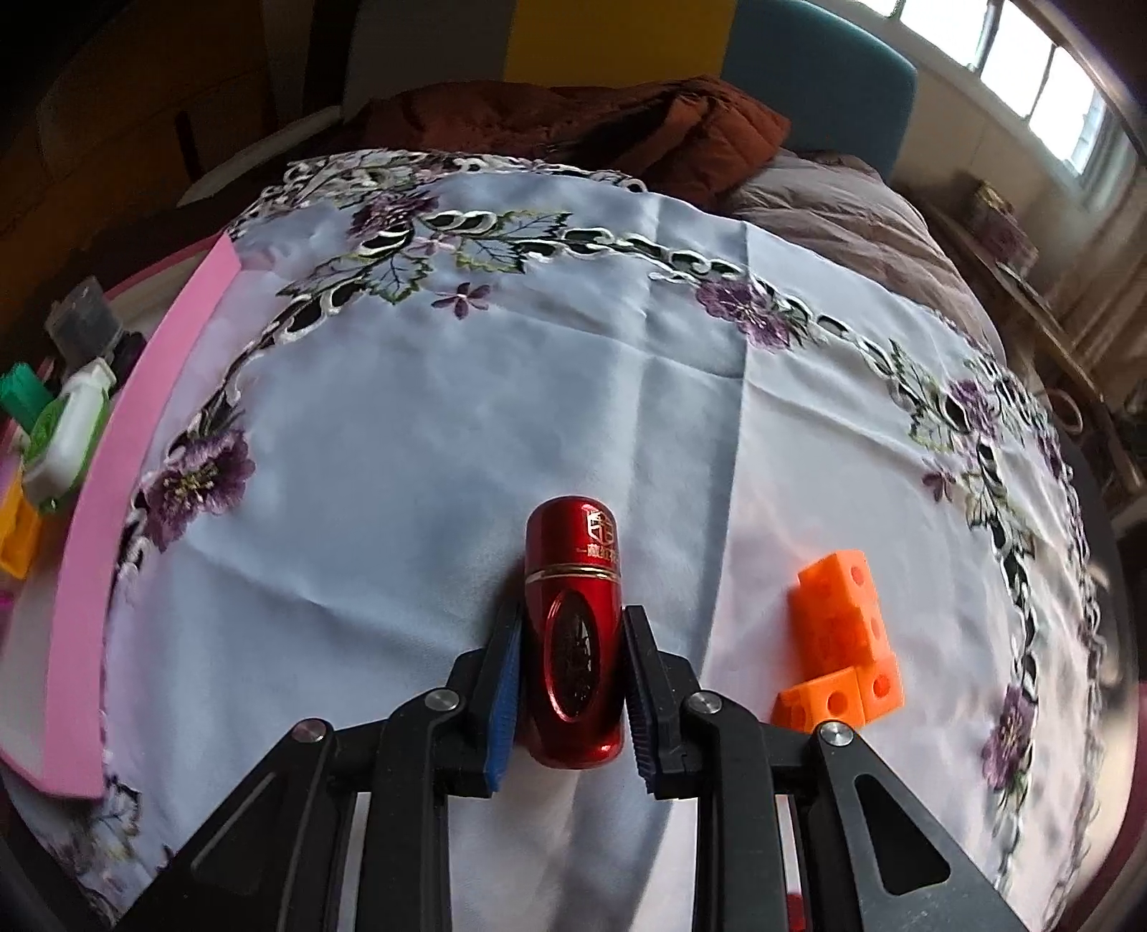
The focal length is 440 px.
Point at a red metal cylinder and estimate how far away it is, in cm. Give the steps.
Position in the image: (571, 662)
Edges: (525, 632), (621, 632)
Apparent span = 621 - 525 = 96 px
Real span: about 2.3 cm
Distance from the camera = focal length * real span / apparent span = 440 * 2.3 / 96 = 10.5 cm
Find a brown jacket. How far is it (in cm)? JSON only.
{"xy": [695, 137], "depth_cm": 36.2}
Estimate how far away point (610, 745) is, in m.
0.10
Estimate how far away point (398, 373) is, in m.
0.16
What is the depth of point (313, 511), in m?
0.13
